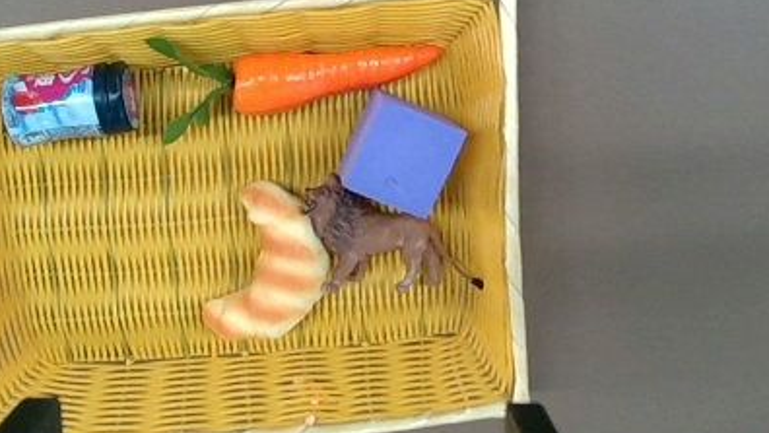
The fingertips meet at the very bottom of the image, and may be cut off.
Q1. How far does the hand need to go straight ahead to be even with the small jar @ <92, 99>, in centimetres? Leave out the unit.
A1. 32.3

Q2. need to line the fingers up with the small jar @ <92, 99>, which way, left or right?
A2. left

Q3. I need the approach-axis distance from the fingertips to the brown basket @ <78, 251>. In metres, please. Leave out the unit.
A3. 0.380

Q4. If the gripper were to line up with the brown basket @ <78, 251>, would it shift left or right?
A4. left

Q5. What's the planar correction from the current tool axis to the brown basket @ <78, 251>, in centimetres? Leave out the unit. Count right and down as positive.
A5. [-17.7, 6.1]

